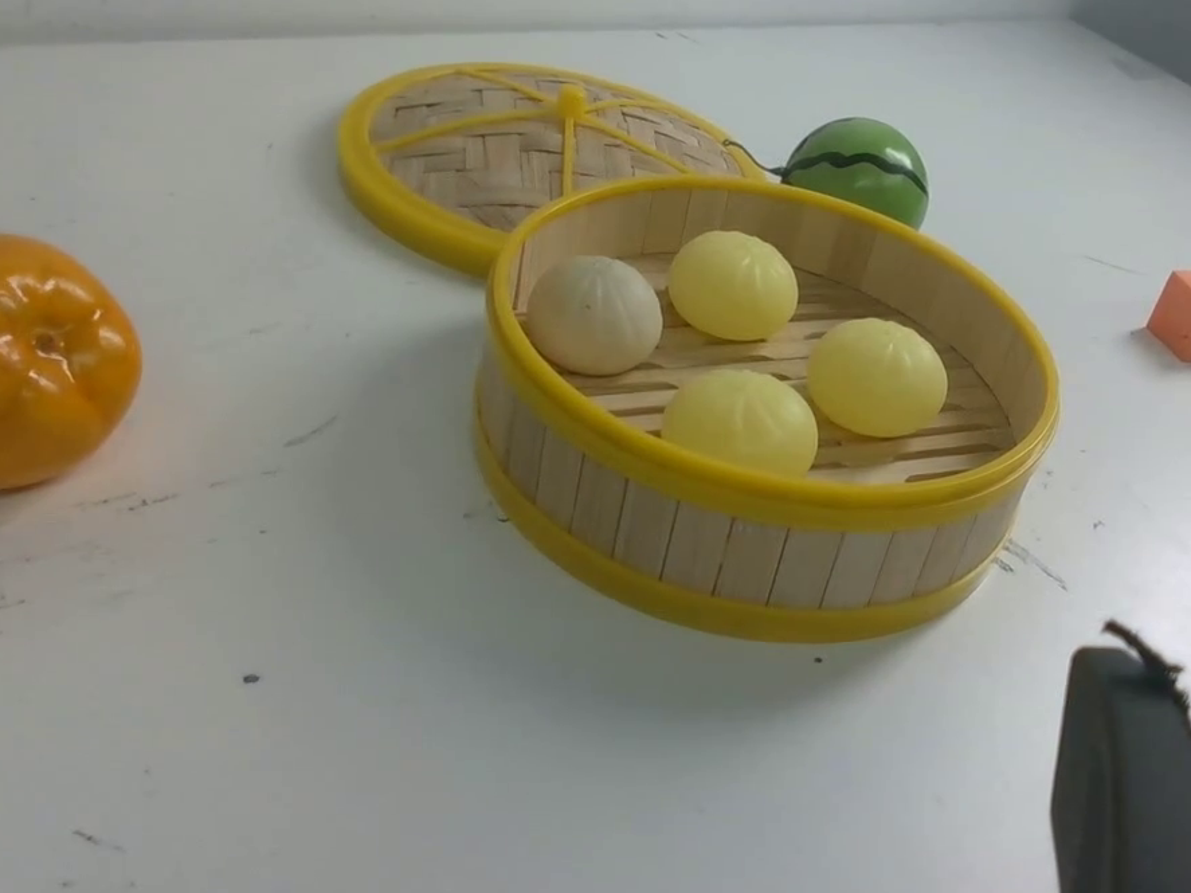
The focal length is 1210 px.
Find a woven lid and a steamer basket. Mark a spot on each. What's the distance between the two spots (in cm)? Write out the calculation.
Woven lid: pixel (471, 138), depth ≈ 58.0 cm
Steamer basket: pixel (835, 555), depth ≈ 38.7 cm
Offset in the image plane ≈ 24.1 cm
Depth offset = 58.0 - 38.7 = 19.3 cm
Distance = √(offset in the image plane² + depth offset²) = √(24.1² + 19.3²) = 30.9 cm
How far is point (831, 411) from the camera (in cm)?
45.3
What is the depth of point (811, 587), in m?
0.395
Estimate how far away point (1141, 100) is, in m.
0.971
